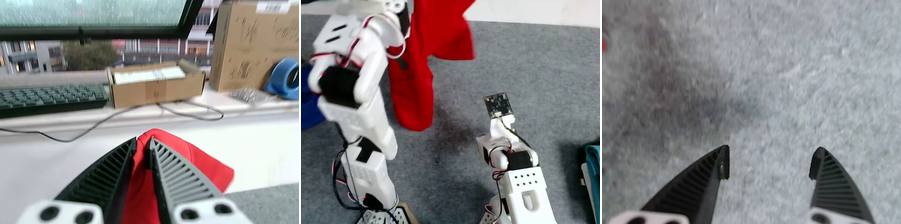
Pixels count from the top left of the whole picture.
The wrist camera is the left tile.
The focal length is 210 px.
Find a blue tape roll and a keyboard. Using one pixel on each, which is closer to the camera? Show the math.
Blue tape roll: pixel (286, 77), depth ≈ 45.5 cm
Keyboard: pixel (51, 96), depth ≈ 40.1 cm
Depths: 40.1 < 45.5
Closer to the camera: keyboard
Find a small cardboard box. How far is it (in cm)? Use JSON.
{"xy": [157, 86], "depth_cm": 40.7}
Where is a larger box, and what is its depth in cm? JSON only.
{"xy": [254, 42], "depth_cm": 46.5}
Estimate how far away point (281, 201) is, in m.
0.53
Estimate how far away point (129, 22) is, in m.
0.81
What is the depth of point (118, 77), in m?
0.46
